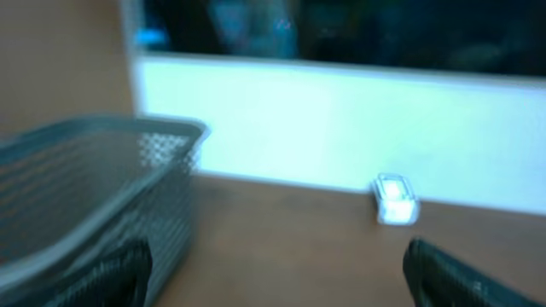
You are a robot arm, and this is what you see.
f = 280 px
What's the range from the camera to the point at 170,29? Answer in a sentence. The camera's distance to the point at 170,29 comes out to 83.4 centimeters.
nearer the camera? the point at 444,236 or the point at 328,125
Answer in a sentence. For the point at 444,236 versus the point at 328,125, closer to the camera is the point at 444,236.
What's the distance from my viewpoint to the point at 482,252? Answer in a sentence. The camera is separated from the point at 482,252 by 63.7 centimeters.
